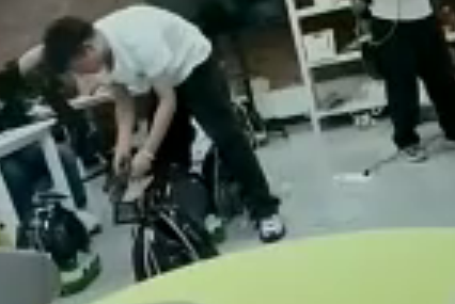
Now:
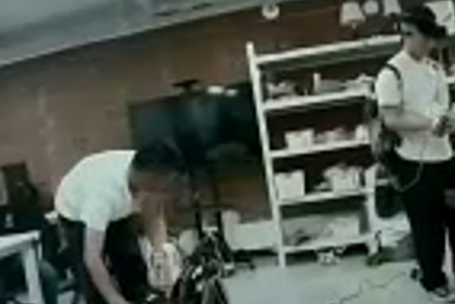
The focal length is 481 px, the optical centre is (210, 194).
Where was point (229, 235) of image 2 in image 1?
[259, 103]
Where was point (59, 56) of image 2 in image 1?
out of view
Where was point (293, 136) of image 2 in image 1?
out of view
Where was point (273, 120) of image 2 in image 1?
out of view
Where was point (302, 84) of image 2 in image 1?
out of view
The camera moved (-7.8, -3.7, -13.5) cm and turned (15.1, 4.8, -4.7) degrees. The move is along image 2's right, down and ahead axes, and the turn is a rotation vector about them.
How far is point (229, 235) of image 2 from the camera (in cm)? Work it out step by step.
In image 1: (259, 103)
Lens distortion: small
With the camera's turn undone = (259, 103) rotated by (-15.1, -4.8, 4.7) degrees = (220, 234)
Disparity in x = 220 − 229 = -9 px, too small to triangulate
Depth ≈ 447.2 cm
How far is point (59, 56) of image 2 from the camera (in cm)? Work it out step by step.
In image 1: out of view, so can't triangulate
Depth ≈ 491.9 cm
